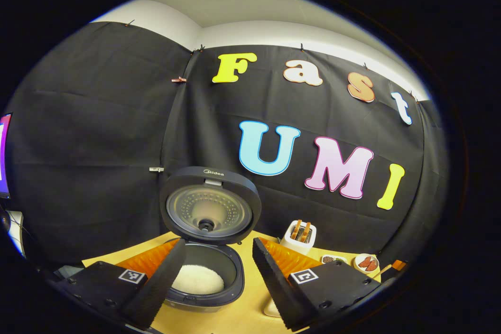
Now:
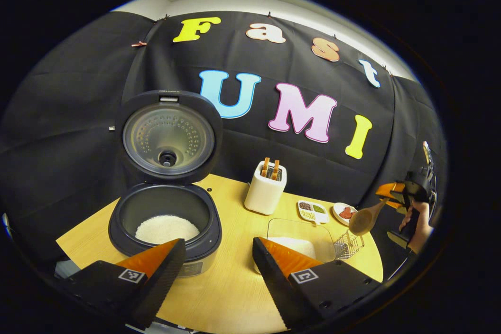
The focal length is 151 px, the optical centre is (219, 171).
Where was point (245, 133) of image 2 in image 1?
[282, 191]
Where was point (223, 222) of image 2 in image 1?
[246, 280]
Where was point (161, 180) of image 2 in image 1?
[197, 239]
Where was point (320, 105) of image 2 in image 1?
[357, 159]
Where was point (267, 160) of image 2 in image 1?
[299, 221]
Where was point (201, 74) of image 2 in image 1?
[241, 125]
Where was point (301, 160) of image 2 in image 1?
[333, 215]
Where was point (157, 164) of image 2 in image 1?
[195, 227]
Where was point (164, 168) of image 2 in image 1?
[202, 231]
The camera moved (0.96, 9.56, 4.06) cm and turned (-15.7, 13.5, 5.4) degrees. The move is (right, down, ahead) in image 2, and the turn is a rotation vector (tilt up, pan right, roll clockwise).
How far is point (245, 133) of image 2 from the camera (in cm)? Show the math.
Match in image 1: (282, 191)
Lens distortion: too large to triangulate
Depth ≈ 74.4 cm
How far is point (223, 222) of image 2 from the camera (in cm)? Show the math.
Match in image 1: (246, 280)
Lens distortion: too large to triangulate
Depth ≈ 48.9 cm
